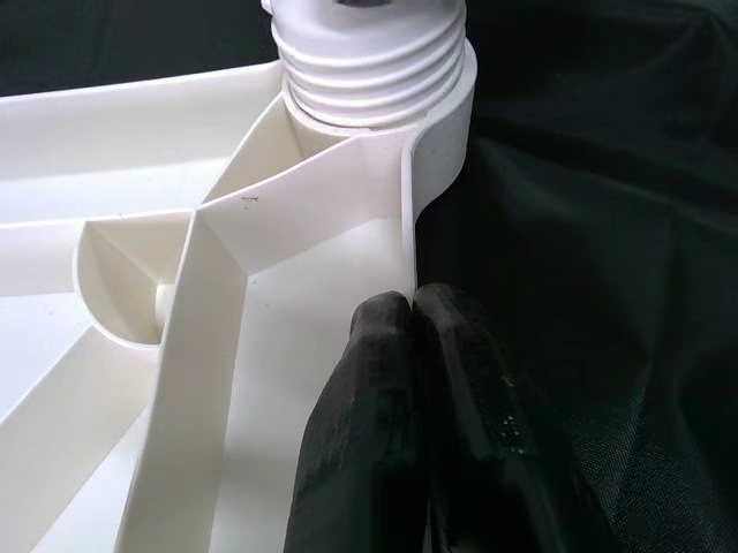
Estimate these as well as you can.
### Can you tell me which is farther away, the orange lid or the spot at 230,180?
This photo doesn't show any orange lid.

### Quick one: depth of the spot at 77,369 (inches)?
Estimated at 5.2 in.

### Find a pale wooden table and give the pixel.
I don't see the pale wooden table anywhere in the frame.

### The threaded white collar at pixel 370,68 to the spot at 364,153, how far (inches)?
Estimated: 1.1 in.

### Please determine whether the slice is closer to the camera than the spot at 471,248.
I can't tell, because I don't see any slice.

